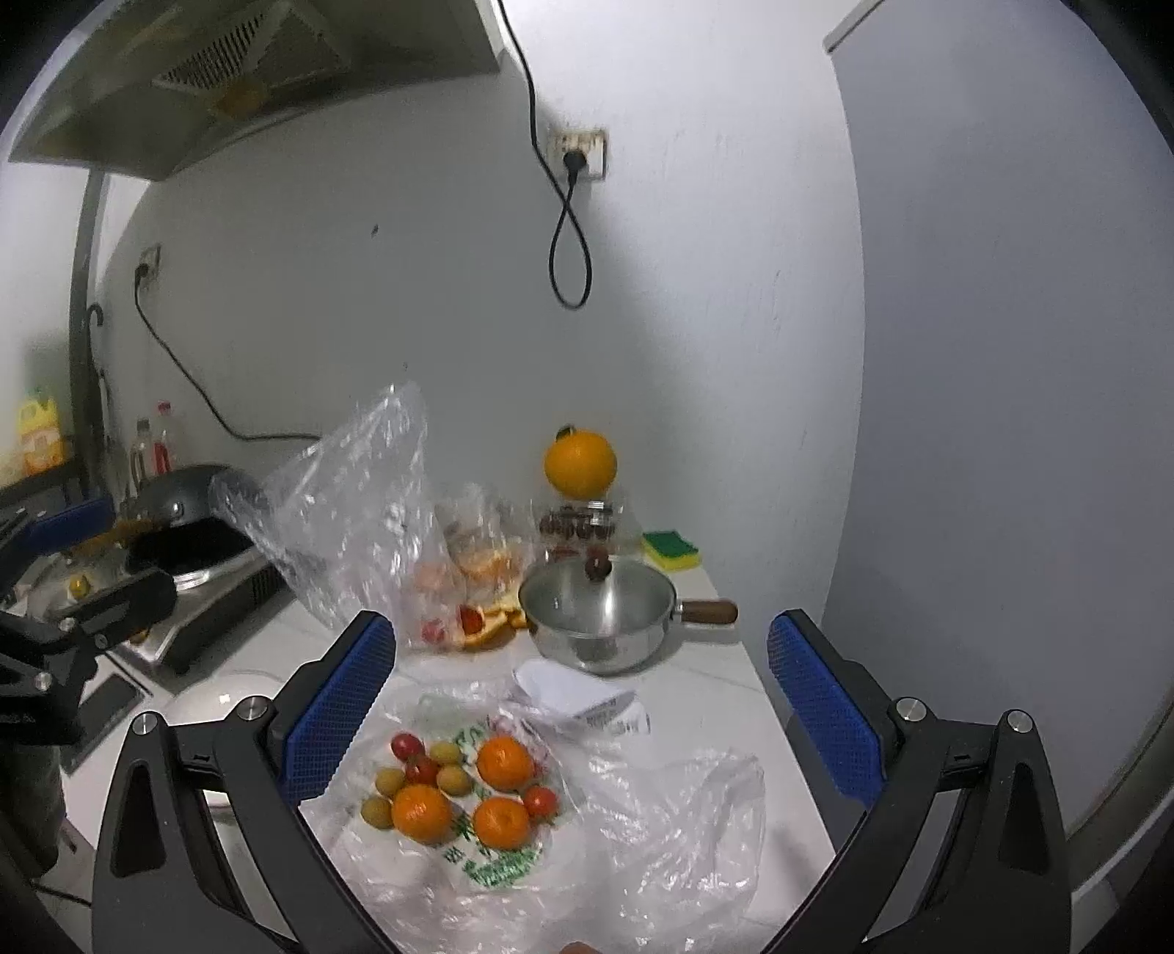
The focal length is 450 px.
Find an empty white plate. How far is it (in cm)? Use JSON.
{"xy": [221, 698], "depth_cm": 30.5}
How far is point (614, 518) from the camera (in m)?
0.600
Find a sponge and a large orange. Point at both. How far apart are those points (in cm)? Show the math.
Sponge: pixel (670, 551), depth: about 66.1 cm
Large orange: pixel (580, 463), depth: about 57.0 cm
Gap across the image: about 18.5 cm
Depth gap = 66.1 - 57.0 = 9.1 cm
Straight-line distance = sqrt(gap across the image^2 + depth gap^2) = sqrt(18.5^2 + 9.1^2) = 20.6 cm
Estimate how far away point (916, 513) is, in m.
0.365
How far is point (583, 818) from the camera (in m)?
0.253
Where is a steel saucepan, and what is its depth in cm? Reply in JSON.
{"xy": [599, 617], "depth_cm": 49.3}
